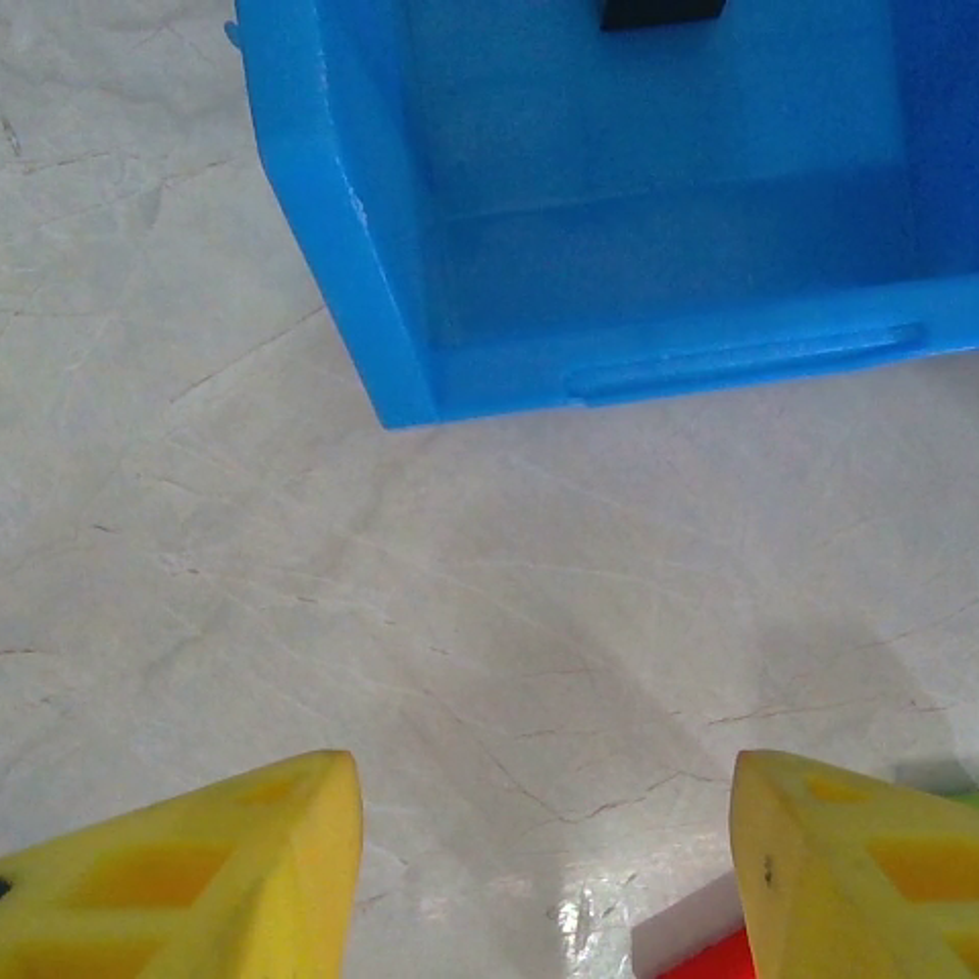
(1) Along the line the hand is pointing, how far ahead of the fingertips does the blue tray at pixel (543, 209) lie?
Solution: roughly 156 millimetres
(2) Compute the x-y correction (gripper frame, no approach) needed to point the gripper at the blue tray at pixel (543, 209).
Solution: 1 millimetre right, then 47 millimetres up
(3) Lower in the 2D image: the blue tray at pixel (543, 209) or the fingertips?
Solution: the fingertips
